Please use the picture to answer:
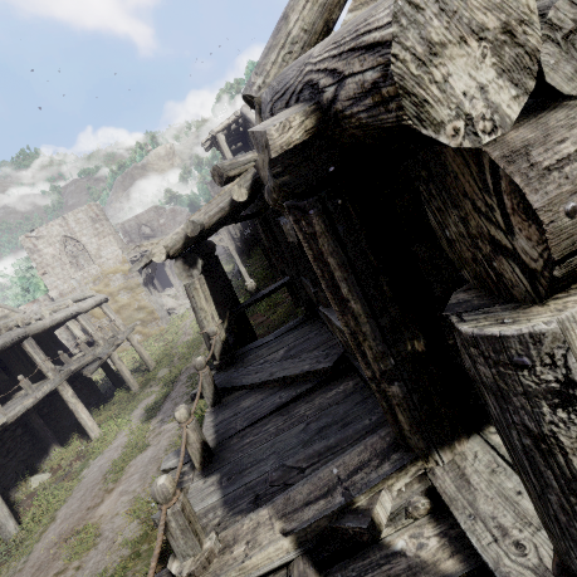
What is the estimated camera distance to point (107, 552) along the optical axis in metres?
7.85

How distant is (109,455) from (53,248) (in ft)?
74.2

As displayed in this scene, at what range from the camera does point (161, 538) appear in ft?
10.2

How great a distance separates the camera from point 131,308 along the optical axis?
102 ft

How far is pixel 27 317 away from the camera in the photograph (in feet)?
55.0

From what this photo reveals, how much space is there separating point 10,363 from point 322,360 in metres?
16.8

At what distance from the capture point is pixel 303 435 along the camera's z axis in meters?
4.44

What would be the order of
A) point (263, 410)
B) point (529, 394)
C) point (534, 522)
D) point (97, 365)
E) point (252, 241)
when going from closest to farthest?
point (529, 394)
point (534, 522)
point (263, 410)
point (97, 365)
point (252, 241)

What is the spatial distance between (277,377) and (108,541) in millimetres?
5493

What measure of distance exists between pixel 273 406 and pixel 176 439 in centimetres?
706

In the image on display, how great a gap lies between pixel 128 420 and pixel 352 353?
13.7 m

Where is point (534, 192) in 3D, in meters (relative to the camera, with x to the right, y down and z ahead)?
(0.62, -0.24, 1.00)

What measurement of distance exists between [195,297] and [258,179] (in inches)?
102

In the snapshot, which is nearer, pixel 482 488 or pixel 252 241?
pixel 482 488

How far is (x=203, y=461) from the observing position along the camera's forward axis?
16.0ft

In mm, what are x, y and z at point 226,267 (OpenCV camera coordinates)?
(-7256, -2663, 46695)

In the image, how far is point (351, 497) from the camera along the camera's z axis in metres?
3.18

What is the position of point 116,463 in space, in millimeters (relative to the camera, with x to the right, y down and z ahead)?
(-4919, 4911, 11765)

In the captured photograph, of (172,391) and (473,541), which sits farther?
(172,391)

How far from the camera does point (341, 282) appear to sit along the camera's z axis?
3.00 metres

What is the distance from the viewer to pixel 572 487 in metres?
1.19

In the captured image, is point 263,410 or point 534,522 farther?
point 263,410

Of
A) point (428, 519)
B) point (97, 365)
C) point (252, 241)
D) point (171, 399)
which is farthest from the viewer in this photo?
point (252, 241)
